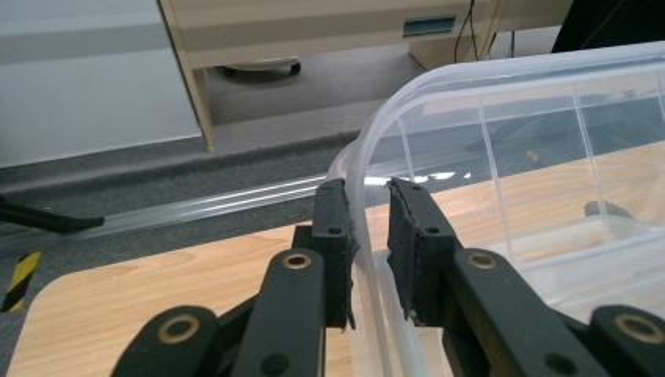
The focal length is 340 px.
The point at 55,175 is at a depth of 1222 millimeters.
Between the point at 121,275 and the point at 203,204, the one that comes first in depth is the point at 121,275.
Depth-wise, of the point at 253,18 and the point at 188,281, the nearer is the point at 188,281.
From where the picture was taken, the point at 178,302 is about 285 millimeters away.
